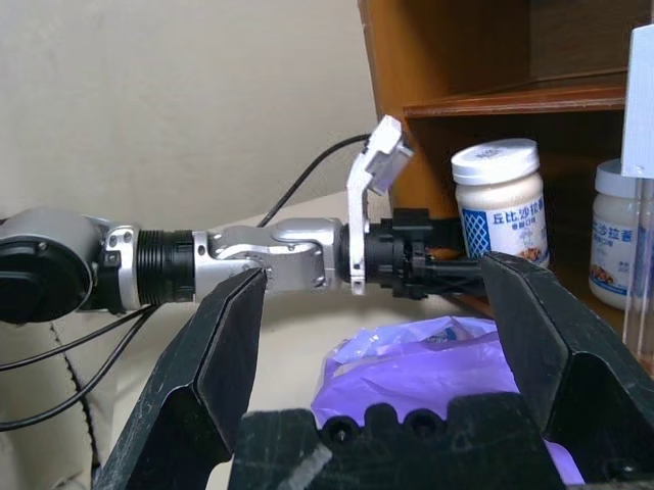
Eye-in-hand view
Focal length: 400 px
For this image, is the camera closer to the spot at pixel [505, 347] or not, when compared with the spot at pixel [423, 196]? yes
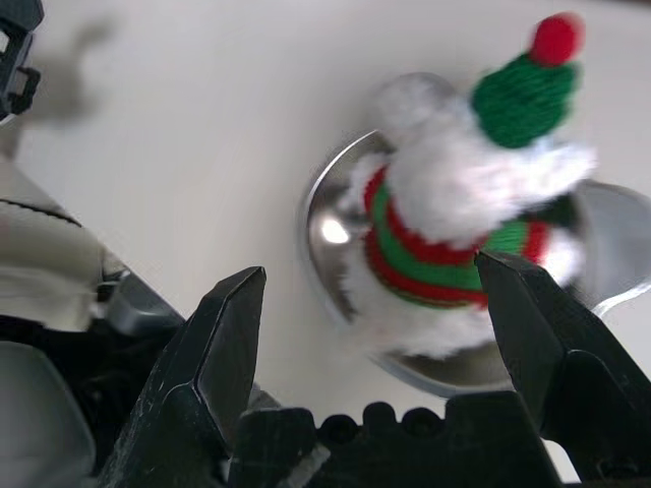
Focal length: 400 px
For this image, is the camera closer to the spot at pixel [116, 88] or not, when compared with the spot at pixel [112, 315]? yes
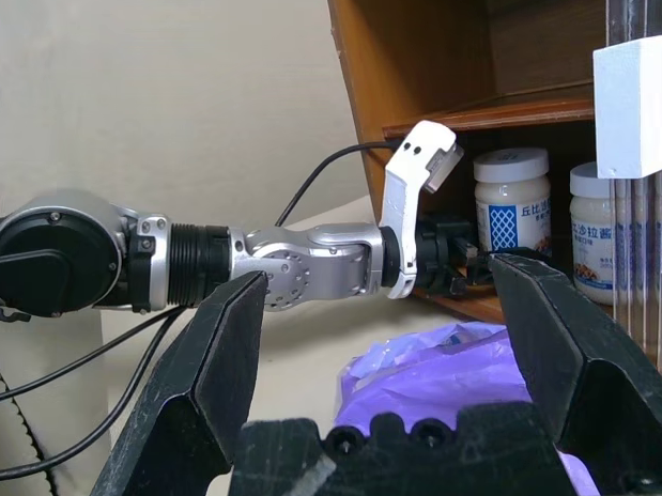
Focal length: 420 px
For this image, is the camera closer to the spot at pixel [473, 253] or not, when compared with the spot at pixel [409, 366]? no
